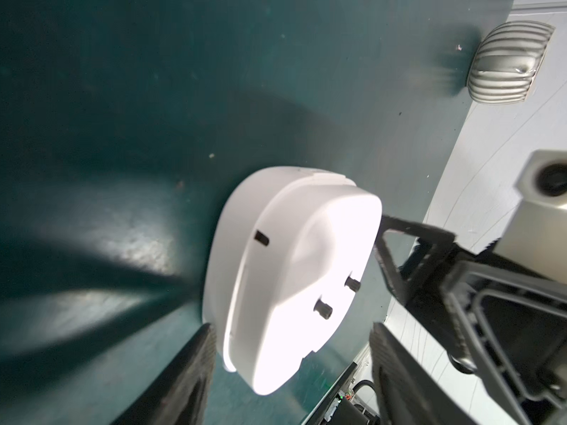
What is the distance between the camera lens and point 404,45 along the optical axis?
0.159 metres

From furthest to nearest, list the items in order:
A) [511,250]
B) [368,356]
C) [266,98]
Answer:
[368,356] → [511,250] → [266,98]

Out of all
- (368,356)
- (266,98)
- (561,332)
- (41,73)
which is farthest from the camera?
(368,356)

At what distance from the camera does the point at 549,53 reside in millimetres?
444

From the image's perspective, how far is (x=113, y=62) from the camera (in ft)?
0.179

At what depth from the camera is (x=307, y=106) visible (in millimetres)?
108

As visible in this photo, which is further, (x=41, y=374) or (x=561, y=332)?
(x=561, y=332)

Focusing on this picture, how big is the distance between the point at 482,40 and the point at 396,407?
468 mm

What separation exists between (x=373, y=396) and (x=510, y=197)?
0.539 metres

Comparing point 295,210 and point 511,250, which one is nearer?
point 295,210

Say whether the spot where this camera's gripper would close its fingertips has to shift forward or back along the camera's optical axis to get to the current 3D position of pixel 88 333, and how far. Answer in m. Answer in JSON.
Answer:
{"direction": "back", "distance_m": 0.020}

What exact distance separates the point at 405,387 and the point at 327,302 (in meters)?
0.055

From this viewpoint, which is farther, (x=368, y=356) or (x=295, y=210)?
(x=368, y=356)

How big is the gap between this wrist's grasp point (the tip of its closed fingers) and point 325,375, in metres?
0.312

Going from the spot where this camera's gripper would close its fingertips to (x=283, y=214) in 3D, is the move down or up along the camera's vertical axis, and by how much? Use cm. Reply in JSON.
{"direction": "up", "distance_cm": 4.8}

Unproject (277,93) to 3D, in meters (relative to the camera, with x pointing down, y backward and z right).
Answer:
(-0.044, -0.092, -0.002)

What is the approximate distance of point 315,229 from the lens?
0.085 m

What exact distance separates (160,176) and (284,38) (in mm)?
63

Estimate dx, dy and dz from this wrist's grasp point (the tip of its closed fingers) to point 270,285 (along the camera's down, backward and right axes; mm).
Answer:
(-24, 13, -8)

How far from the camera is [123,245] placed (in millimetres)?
73

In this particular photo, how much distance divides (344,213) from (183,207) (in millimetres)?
61

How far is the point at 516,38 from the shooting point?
0.297 meters

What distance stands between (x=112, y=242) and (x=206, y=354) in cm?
4.4

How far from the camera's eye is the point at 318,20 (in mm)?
94

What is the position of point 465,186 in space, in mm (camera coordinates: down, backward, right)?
(-57, -532, 422)

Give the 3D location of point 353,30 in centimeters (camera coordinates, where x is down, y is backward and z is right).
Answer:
(-8.3, -11.3, 3.4)

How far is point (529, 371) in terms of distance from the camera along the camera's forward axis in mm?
120
